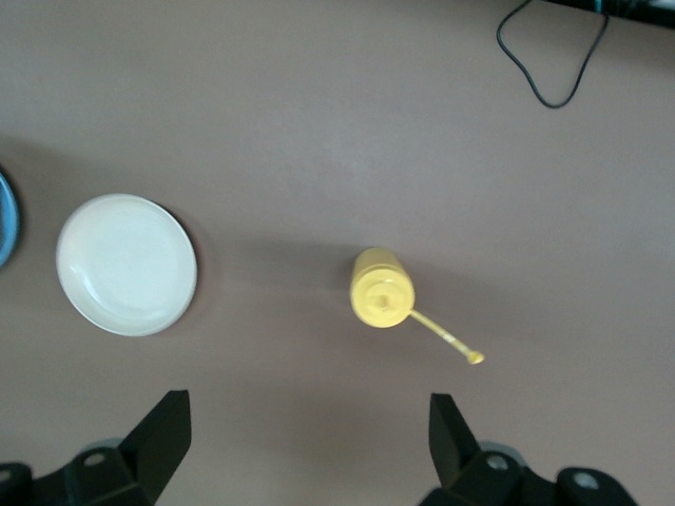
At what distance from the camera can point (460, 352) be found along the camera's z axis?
22.90 inches

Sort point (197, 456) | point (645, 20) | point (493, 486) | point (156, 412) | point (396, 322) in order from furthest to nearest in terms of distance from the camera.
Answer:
point (197, 456)
point (645, 20)
point (396, 322)
point (156, 412)
point (493, 486)

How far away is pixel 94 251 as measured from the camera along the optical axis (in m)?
0.583

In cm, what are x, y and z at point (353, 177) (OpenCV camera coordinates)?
(1.9, -10.5, 55.8)

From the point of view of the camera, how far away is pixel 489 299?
57.0cm

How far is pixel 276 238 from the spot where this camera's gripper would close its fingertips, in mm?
425

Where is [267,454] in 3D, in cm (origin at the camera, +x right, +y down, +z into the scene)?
(-11.1, 30.5, 61.8)

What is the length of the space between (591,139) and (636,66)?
10.4 centimetres

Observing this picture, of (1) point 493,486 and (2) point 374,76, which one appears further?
(2) point 374,76

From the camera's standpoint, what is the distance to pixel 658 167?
1.756 feet

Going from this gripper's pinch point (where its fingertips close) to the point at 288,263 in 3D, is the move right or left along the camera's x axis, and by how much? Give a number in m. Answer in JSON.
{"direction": "left", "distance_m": 0.062}

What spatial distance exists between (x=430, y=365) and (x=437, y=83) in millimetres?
388

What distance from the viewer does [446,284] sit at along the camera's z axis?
570 mm

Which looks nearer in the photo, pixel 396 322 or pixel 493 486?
pixel 493 486

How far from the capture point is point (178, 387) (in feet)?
2.006

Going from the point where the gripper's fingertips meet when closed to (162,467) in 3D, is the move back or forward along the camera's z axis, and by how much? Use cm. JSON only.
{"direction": "back", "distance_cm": 3.6}

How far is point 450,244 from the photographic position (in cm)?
56.2

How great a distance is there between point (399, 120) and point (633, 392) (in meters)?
0.508

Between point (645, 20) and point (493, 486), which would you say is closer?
point (493, 486)

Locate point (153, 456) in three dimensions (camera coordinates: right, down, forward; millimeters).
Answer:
(-56, 60, 121)

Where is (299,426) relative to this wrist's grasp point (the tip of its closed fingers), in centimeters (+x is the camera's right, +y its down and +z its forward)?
(-5.1, 19.8, 44.5)

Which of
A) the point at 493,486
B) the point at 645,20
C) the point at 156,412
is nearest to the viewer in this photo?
the point at 493,486

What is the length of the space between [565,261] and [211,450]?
0.589 metres

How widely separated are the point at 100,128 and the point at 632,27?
71.8 cm

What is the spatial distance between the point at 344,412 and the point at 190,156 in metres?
0.430

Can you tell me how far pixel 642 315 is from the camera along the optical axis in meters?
0.562

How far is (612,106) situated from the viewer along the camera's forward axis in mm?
529
